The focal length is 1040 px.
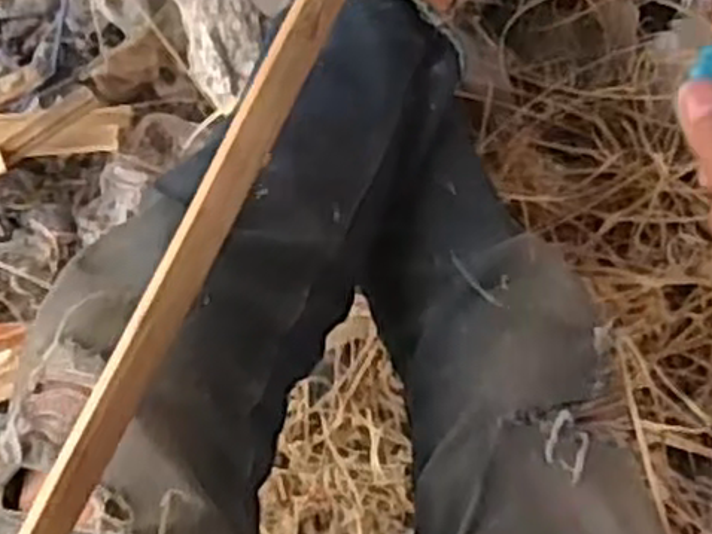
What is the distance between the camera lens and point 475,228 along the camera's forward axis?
691 millimetres

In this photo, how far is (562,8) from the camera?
39.51 inches

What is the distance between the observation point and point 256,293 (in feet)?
1.881

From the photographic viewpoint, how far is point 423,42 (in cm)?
75.0

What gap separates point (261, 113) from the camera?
1.144 ft

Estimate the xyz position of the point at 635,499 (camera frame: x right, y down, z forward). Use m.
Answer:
(0.147, 0.122, 0.555)

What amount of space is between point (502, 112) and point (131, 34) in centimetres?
36.3

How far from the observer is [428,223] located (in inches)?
27.02

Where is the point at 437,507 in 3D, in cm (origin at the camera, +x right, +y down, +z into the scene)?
(4.3, 12.8, 56.5)

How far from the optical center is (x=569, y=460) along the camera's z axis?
1.780ft

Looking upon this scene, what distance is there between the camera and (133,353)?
1.119 feet

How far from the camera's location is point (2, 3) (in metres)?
1.004

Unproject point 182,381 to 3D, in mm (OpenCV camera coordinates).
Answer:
(-85, 56, 514)
